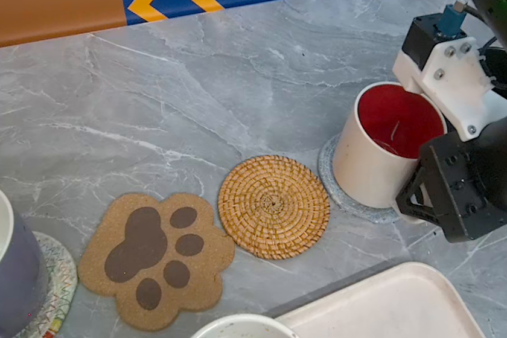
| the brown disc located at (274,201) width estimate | 105 millimetres |
